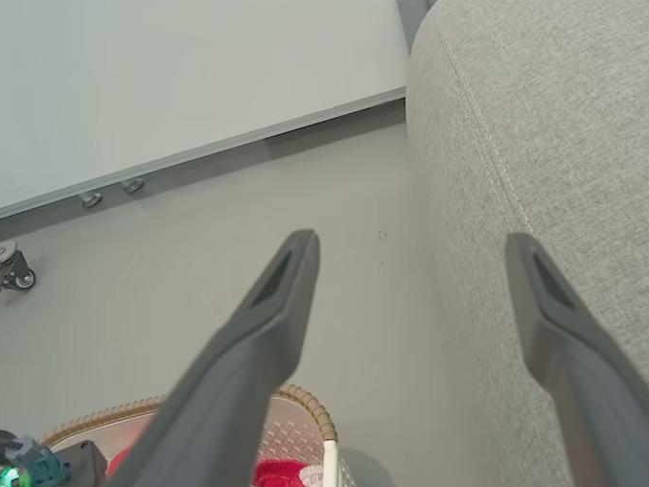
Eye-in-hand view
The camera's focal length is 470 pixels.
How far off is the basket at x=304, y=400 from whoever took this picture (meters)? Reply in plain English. Looking through the camera, the basket at x=304, y=400 is about 0.371 m away.
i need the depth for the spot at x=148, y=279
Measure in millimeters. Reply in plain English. The spot at x=148, y=279 is at a depth of 777 mm.
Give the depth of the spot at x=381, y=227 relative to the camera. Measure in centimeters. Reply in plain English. The z-distance from the camera to the spot at x=381, y=227 is 67.3 cm.
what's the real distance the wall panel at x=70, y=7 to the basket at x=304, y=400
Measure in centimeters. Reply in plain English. Measured point to point, the wall panel at x=70, y=7 and the basket at x=304, y=400 are 63.2 cm apart.
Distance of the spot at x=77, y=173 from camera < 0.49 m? no
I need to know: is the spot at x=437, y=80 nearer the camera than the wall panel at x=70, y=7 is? yes
